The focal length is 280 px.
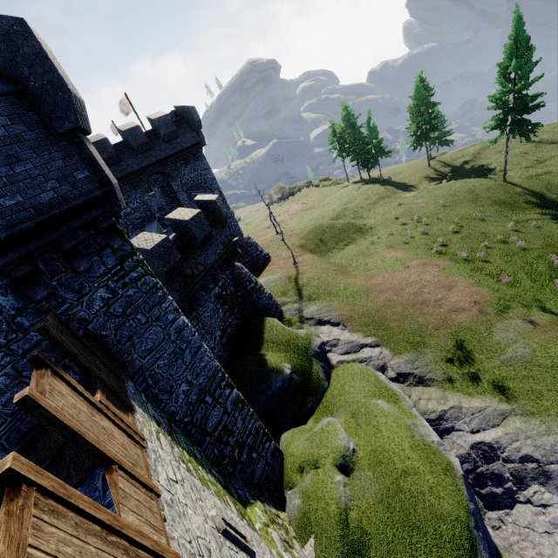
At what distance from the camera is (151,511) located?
325 cm

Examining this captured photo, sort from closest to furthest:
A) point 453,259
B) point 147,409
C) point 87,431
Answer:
point 87,431 → point 147,409 → point 453,259

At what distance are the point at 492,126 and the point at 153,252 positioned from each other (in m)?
34.7

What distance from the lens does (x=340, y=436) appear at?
11.5m

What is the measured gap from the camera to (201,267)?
1622 cm

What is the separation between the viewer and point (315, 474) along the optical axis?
10.6 metres

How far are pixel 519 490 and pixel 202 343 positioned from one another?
1247 cm

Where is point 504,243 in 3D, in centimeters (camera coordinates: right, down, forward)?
(1833, -287, 2269)

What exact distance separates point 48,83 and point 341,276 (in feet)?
68.0

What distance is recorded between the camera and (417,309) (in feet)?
57.9

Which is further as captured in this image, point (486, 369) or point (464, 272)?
point (464, 272)

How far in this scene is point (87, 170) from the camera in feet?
20.6

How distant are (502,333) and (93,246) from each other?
57.6 feet

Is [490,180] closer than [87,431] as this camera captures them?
No

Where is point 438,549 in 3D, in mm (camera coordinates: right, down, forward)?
(4313, 7338, 7562)

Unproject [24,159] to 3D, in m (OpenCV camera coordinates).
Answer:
(-4.83, -2.26, 5.30)

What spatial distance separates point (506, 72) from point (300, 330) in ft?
105

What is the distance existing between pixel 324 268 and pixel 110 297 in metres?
20.2

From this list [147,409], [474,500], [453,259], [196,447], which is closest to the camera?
[147,409]

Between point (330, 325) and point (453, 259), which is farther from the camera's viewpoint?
point (453, 259)

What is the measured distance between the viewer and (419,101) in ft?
137

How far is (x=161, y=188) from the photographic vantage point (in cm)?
3123

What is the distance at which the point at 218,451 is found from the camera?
369 inches
